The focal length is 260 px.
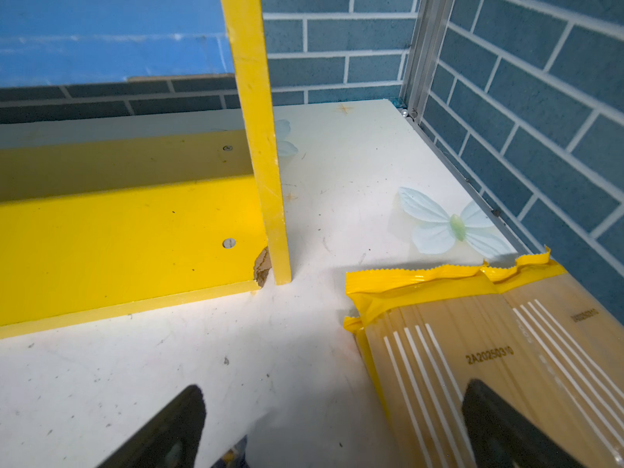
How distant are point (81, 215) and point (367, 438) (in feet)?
0.86

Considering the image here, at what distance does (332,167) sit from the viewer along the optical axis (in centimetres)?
29.2

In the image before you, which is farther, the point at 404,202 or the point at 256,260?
the point at 404,202

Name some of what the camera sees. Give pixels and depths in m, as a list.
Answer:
- yellow spaghetti packs (516, 355): 0.122 m

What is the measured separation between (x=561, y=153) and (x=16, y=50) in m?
0.37

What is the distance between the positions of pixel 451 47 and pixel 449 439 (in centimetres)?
42.9

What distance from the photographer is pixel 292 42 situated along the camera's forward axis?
373 millimetres

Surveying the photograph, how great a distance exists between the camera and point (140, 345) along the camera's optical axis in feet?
0.56

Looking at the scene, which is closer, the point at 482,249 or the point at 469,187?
the point at 482,249

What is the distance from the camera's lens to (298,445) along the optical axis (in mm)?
135

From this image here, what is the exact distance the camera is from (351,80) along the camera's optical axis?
417 mm

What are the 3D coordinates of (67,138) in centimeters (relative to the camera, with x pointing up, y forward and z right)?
(10.0, 32.0, -27.3)

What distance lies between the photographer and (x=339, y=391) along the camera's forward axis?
15.1 cm

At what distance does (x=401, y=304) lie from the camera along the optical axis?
14.2 cm

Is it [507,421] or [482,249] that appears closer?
[507,421]

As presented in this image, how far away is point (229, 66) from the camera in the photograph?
0.10 m

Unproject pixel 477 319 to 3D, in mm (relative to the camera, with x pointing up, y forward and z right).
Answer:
(-43, 136, 90)

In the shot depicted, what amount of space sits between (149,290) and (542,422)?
0.742 feet
